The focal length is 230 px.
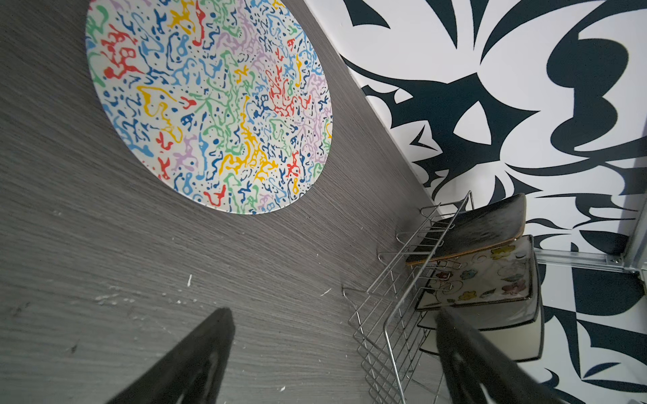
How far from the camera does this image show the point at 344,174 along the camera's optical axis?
38.4 cm

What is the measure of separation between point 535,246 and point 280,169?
91.5cm

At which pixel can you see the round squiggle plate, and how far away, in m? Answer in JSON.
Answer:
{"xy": [210, 104], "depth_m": 0.226}

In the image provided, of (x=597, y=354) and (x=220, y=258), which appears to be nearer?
(x=220, y=258)

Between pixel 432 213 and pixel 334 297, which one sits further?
pixel 432 213

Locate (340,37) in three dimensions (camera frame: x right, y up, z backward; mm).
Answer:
(14, 255, -395)

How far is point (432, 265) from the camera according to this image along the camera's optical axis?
595 millimetres

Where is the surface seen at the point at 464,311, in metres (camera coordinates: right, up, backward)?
(0.252, -0.210, -0.430)

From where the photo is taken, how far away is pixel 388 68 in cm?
41.6

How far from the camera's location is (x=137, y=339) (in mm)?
180

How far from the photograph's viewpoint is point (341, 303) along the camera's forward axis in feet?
1.189

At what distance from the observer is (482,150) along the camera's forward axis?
1.669 feet

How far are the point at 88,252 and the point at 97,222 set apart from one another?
2.1 cm

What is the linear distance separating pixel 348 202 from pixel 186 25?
291 millimetres

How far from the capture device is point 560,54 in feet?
1.059

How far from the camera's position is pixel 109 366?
16.9 centimetres

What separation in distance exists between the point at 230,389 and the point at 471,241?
419mm

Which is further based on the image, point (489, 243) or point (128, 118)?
point (489, 243)
